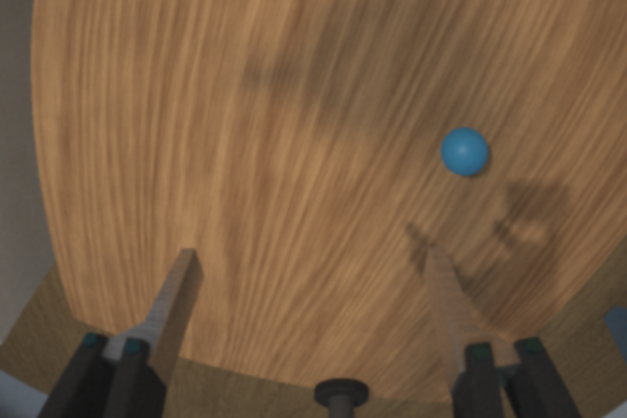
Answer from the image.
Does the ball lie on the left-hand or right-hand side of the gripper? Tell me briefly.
That's right.
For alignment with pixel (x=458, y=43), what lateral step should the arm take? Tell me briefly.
Approximately 4.0 inches right.
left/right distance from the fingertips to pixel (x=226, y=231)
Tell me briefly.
4.0 inches left or so.
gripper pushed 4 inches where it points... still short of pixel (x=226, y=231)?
yes
